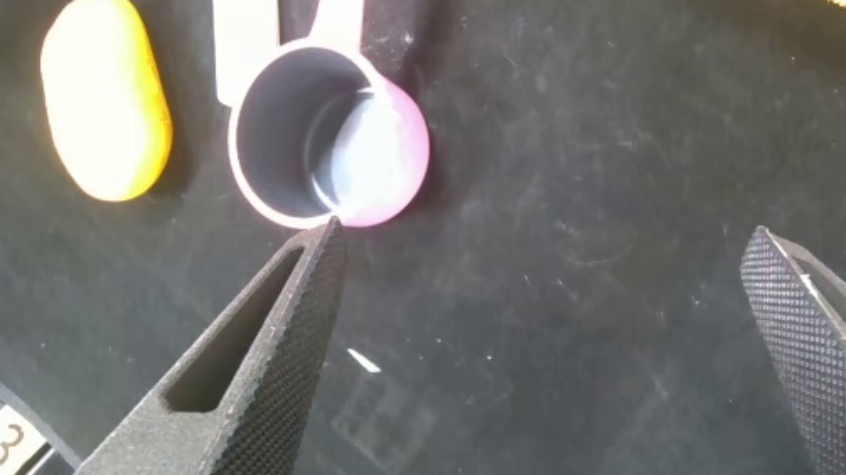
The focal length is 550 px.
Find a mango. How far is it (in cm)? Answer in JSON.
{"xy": [108, 113], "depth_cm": 31.2}
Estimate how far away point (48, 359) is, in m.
0.385
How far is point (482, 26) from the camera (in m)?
0.283
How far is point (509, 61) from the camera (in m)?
0.280
